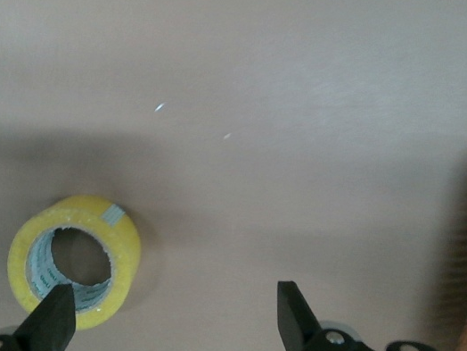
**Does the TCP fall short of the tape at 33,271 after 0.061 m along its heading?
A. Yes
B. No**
A

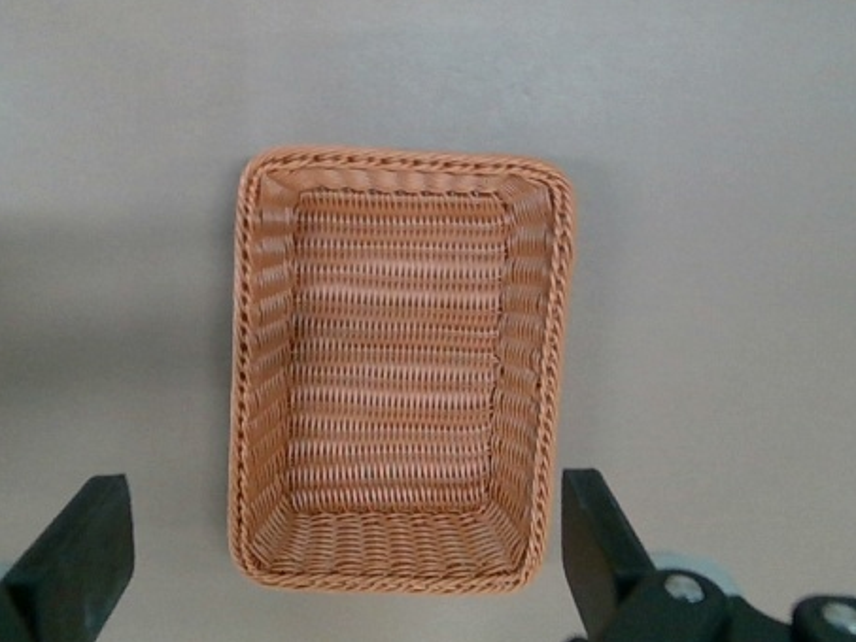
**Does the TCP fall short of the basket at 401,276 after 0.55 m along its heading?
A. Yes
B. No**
B

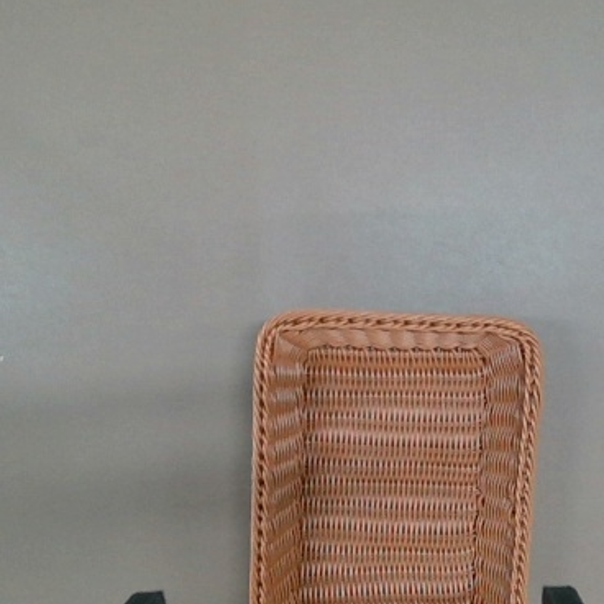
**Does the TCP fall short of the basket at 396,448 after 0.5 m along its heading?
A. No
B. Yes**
A

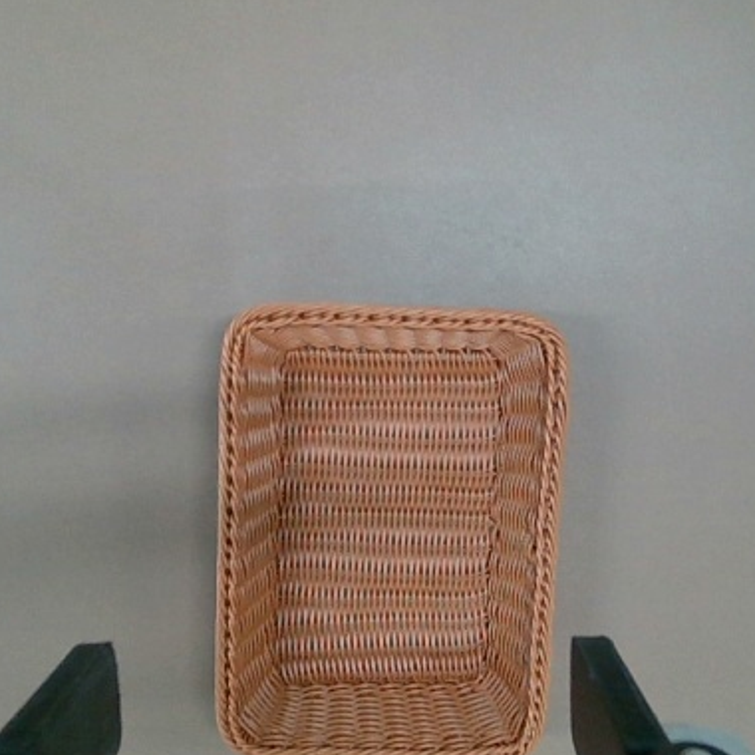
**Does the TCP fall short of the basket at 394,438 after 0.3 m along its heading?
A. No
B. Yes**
B

